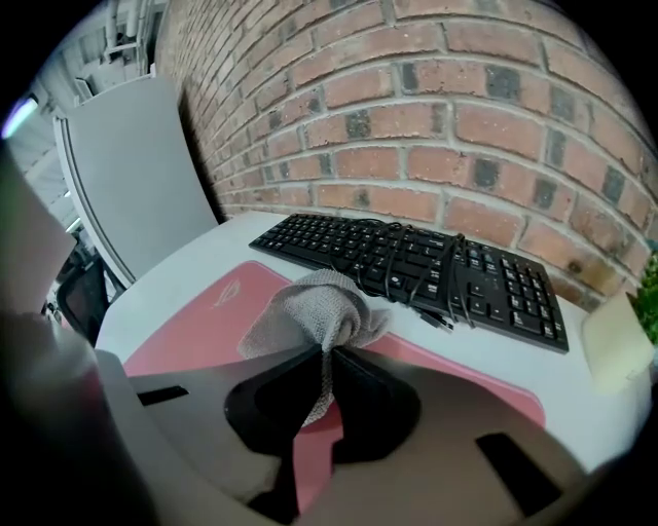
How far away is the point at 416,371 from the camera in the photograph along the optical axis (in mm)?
63

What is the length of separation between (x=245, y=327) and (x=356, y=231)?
0.598 feet

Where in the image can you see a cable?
(449, 276)

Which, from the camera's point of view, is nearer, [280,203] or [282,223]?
[282,223]

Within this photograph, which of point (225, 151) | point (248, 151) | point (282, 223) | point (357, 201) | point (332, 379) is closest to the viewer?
point (332, 379)

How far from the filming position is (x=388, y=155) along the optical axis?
0.18m

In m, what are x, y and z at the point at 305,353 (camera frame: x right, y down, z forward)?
(-0.015, 0.054, 0.088)

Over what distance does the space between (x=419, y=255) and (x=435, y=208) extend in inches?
3.67

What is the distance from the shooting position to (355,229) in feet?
0.71

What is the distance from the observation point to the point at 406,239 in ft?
0.59

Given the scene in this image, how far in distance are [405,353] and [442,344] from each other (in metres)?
0.03

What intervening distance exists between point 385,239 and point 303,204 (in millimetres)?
235

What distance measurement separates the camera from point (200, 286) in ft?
0.68

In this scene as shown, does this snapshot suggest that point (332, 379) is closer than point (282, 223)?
Yes

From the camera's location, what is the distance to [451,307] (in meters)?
0.11

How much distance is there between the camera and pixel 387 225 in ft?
0.70

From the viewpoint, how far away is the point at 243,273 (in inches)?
8.38

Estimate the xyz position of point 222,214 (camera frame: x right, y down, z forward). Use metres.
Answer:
(-0.620, -0.305, 0.764)
